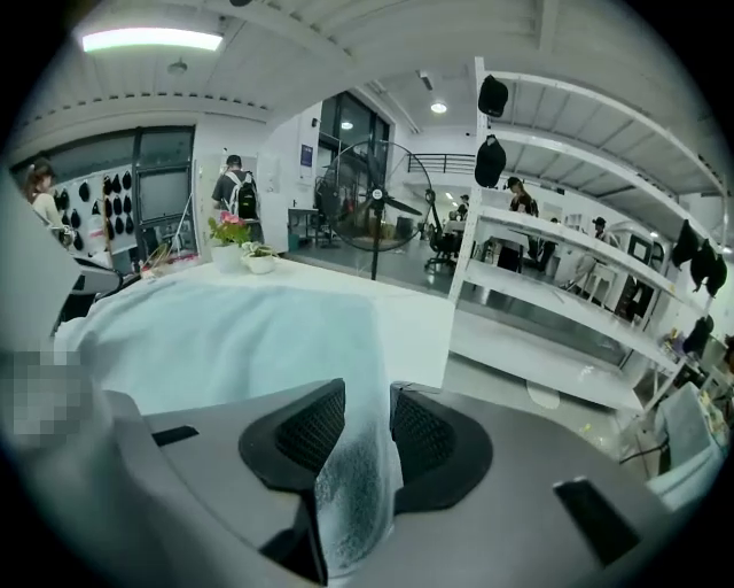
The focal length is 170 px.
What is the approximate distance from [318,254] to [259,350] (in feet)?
9.429

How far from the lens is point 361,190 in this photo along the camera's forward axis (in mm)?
1108

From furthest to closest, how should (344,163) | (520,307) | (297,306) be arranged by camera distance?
(520,307)
(344,163)
(297,306)

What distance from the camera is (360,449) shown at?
91 mm

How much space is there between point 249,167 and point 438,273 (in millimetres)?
3197

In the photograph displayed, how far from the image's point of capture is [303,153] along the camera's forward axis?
279.2 centimetres

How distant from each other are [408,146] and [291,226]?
593.9 centimetres

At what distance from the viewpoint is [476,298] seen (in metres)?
1.565

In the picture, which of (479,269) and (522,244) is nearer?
(479,269)

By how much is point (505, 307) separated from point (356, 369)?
1849 millimetres

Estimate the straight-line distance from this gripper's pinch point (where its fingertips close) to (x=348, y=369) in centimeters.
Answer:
5.4

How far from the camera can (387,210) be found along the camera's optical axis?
46.64 inches

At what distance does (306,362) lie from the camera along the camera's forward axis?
160 mm

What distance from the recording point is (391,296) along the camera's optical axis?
315 millimetres

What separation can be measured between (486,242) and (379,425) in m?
2.017

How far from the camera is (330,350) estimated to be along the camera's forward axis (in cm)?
17.8

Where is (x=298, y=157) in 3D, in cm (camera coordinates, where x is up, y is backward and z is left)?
(280.1, -275.8, 138.6)

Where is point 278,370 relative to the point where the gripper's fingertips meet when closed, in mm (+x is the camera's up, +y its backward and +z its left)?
(-15, -40, 78)

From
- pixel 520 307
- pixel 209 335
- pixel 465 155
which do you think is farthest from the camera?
pixel 465 155

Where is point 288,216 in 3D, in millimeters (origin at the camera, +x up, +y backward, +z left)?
(1485, -2805, 1447)

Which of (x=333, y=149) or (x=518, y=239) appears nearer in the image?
(x=518, y=239)

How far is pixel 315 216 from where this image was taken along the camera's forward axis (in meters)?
3.423

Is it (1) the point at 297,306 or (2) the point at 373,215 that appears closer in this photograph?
(1) the point at 297,306

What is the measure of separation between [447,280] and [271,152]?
359.8 centimetres

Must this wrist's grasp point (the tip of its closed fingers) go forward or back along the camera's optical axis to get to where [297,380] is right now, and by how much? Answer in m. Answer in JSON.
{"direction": "forward", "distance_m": 0.036}

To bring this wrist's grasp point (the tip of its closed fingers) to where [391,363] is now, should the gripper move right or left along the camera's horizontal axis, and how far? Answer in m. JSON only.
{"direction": "right", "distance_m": 0.030}

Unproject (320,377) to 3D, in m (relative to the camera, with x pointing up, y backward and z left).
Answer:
(-0.071, -0.146, 0.043)
